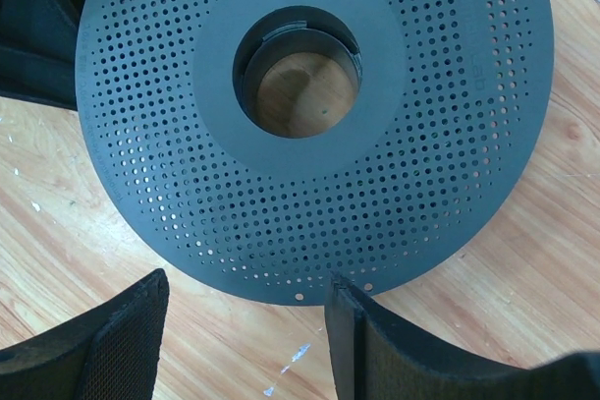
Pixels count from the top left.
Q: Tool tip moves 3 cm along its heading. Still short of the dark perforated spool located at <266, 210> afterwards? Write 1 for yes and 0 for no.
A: 1
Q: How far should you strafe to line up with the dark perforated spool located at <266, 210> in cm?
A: right by 0.7
